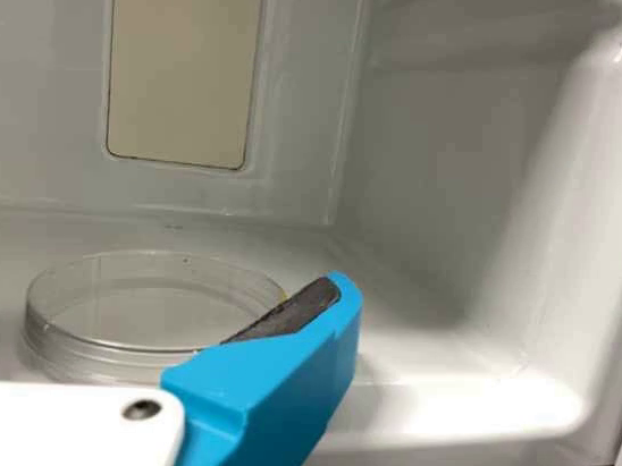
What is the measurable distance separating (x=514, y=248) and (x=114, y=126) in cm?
26.0

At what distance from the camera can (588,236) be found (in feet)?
0.59

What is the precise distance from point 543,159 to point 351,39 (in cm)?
19.9

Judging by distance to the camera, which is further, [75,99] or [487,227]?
[75,99]

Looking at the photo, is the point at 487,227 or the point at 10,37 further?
the point at 10,37

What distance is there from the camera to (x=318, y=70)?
0.36m

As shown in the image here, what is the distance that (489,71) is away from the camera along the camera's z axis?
0.24 m

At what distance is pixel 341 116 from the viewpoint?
371 mm

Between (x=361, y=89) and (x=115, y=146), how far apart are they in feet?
0.58

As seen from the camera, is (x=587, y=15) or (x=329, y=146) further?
(x=329, y=146)

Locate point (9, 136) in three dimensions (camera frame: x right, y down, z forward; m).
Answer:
(-0.192, -0.062, 0.325)

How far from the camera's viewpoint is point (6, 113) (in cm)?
32.0

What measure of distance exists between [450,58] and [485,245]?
106mm

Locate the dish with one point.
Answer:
(143, 291)

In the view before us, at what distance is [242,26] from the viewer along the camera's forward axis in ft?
1.11

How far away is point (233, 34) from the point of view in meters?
0.34

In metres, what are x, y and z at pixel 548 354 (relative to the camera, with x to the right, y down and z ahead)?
(0.086, 0.044, 0.189)

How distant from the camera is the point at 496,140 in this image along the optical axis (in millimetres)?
230
